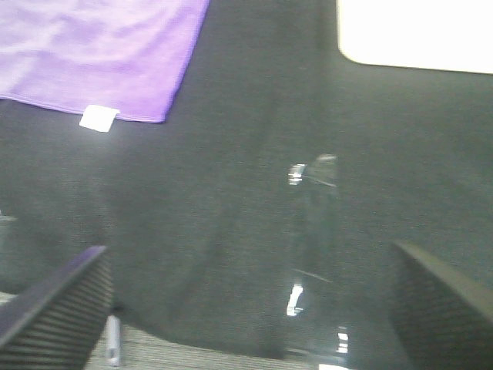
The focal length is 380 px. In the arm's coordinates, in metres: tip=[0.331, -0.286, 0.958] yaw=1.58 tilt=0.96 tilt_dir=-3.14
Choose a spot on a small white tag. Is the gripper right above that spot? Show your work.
Small white tag: at (98, 117)
Where the gripper would land: (237, 368)
Error right in the picture ≈ -0.152 m
Error up in the picture ≈ 0.242 m
Picture right, in the arm's axes = (cos(yaw), sin(yaw)) = (cos(1.58), sin(1.58)) = (-0.009, 1.000)
Picture up, in the arm's axes = (-sin(yaw), cos(yaw)) = (-1.000, -0.009)
Move = error right × picture right + error up × picture up = -0.152 × (-0.009, 1.000) + 0.242 × (-1.000, -0.009) = (-0.241, -0.154) m
Target = tip + move = (0.331, -0.286) + (-0.241, -0.154) = (0.090, -0.440) m
Distance to move = √((-0.241)² + (-0.154)²) = 0.286 m
Lined up (within 0.02 m)? 0.286 ≥ 0.02, so no
